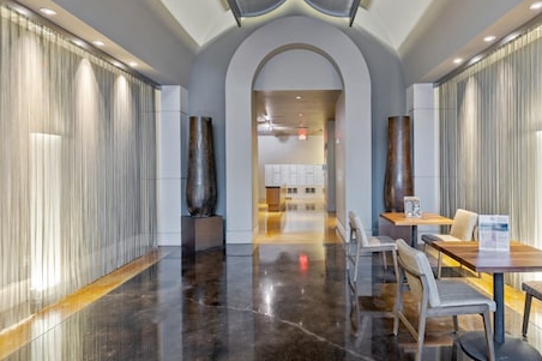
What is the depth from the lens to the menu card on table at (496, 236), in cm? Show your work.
Edge pixels: (496, 214), (496, 252)
Physical span across the line of sight ≈ 31.6 cm
Span in the image = 252 − 214 = 38 px
Focal length ≈ 390 px
Depth = focal length × physical span ÷ span in the image = 390 × 31.6 ÷ 38 = 324.3 cm
